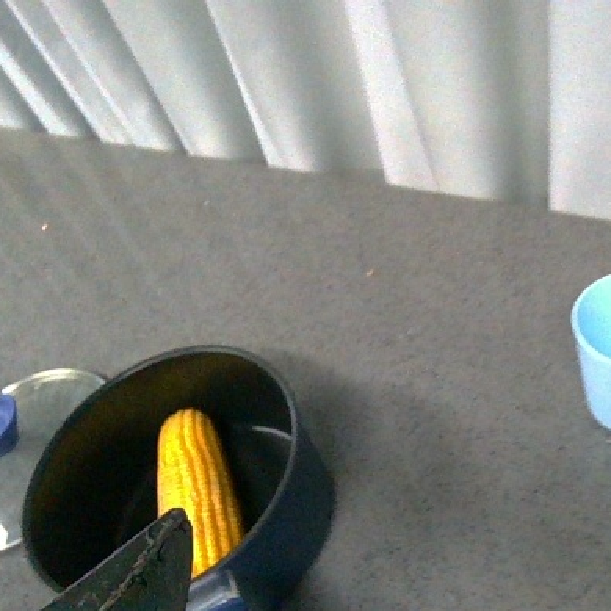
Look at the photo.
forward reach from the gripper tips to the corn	230mm.
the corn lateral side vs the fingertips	Left.
